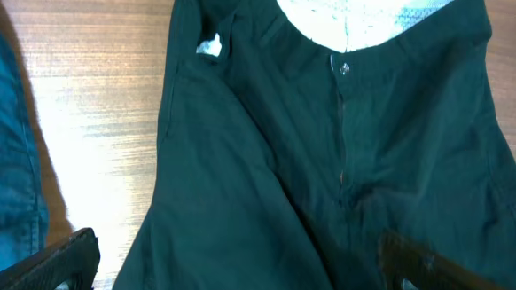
Tell me how the hand must move, in its own frame, to be at the small white tag. (Unit: inches) -> To get to the small white tag: 1.4 inches to the left, 1.0 inches up and 10.2 inches forward.
Are my fingertips within 4 inches of the dark blue garment at pixel (2, 212)? Return a boolean. -> false
